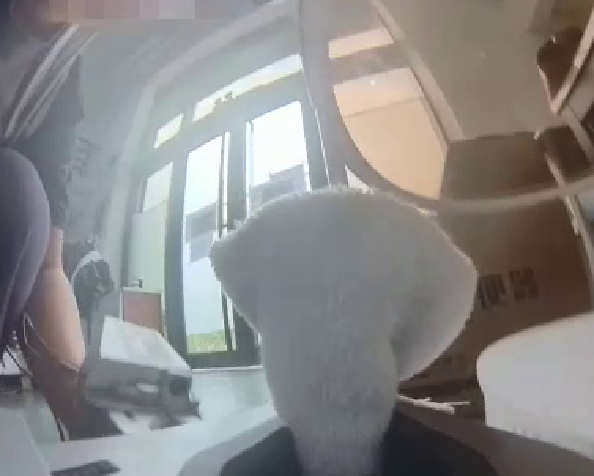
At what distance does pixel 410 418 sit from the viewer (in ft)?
0.182

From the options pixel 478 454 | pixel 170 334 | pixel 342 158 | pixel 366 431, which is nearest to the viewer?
pixel 478 454

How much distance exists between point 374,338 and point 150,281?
2878mm

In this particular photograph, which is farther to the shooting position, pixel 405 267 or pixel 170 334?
pixel 170 334

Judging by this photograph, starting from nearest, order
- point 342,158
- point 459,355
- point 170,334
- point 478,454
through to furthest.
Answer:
point 478,454 < point 342,158 < point 459,355 < point 170,334

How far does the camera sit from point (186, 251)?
2.230 m

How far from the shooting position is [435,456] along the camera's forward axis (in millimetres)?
44

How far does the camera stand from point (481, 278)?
401mm

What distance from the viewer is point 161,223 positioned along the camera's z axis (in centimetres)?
259.2

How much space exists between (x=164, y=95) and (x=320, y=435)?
5012 mm

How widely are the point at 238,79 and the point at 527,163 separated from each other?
3288 millimetres

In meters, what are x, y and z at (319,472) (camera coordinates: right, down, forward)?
(0.004, 0.079, 0.058)

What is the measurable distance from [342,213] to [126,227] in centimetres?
352.4

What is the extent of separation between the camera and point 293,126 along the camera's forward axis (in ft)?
7.032

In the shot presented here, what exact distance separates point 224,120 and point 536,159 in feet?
9.073

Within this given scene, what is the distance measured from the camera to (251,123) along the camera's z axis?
2.414 metres

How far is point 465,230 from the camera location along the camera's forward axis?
444mm

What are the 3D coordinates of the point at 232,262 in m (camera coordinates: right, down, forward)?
(-0.022, 0.008, 0.082)

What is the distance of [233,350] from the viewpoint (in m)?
1.697

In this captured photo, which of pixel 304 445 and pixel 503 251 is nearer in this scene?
pixel 304 445

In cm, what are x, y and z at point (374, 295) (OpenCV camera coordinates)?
(2.3, 1.7, 6.8)

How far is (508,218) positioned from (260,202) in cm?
178.5

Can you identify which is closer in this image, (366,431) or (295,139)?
(366,431)
